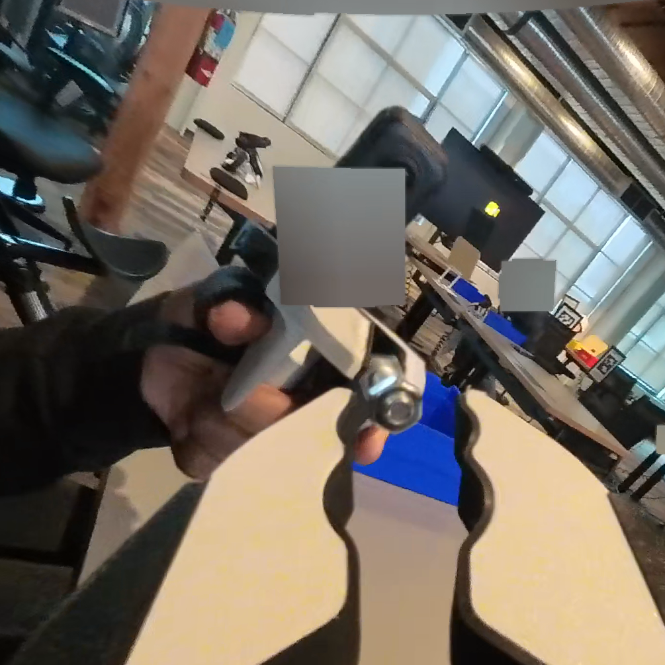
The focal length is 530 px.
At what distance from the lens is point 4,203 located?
2.40 m

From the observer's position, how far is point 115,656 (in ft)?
0.20

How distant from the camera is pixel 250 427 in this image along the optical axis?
0.23 metres

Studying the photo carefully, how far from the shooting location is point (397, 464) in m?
0.66

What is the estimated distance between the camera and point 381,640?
425mm

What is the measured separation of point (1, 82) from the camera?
254.6cm

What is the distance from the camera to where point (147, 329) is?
0.936 feet

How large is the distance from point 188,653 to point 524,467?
2.40 inches

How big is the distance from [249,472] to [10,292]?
0.55 meters

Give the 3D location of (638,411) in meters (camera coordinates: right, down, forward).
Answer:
(1.862, 0.493, 2.950)

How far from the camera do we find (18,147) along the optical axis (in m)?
2.03

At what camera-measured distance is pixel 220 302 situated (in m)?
0.21

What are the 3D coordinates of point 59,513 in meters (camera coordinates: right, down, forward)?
(-0.197, 0.140, 0.408)

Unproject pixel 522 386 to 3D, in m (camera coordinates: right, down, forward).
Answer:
(1.003, 0.304, 2.649)
